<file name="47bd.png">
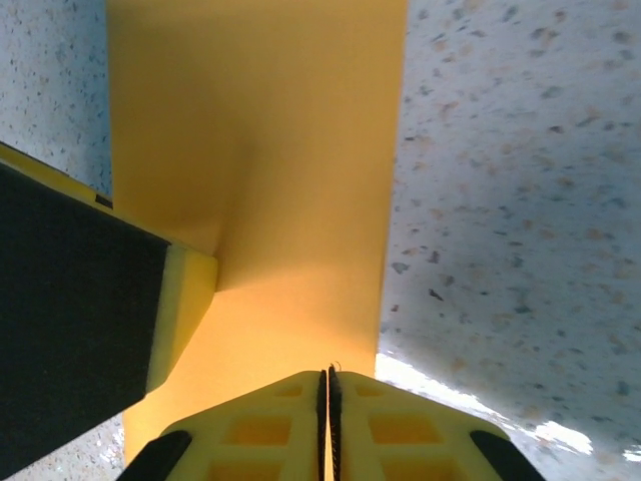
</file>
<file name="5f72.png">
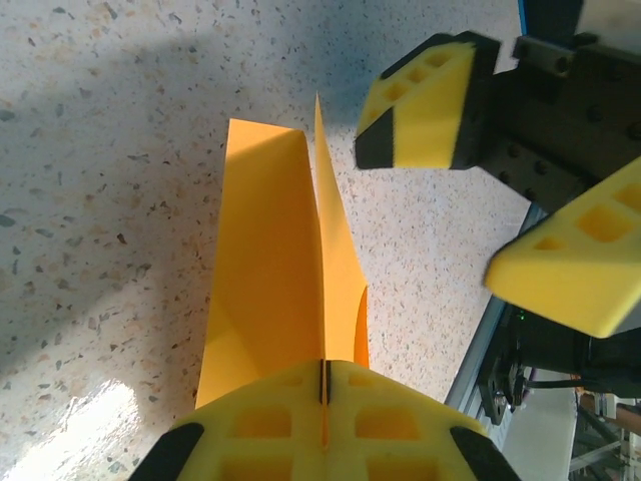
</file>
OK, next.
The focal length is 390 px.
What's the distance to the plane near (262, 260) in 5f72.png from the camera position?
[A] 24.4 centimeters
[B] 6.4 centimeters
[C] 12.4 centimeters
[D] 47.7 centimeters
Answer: C
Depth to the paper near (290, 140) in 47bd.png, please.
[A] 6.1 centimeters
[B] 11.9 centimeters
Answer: B
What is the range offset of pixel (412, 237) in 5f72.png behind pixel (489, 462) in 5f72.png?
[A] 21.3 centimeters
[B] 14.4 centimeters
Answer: A
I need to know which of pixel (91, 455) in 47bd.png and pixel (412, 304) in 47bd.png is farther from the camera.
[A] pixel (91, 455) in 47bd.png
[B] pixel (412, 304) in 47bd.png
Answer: A
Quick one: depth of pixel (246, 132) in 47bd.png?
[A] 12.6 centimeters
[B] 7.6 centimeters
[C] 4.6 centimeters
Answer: A
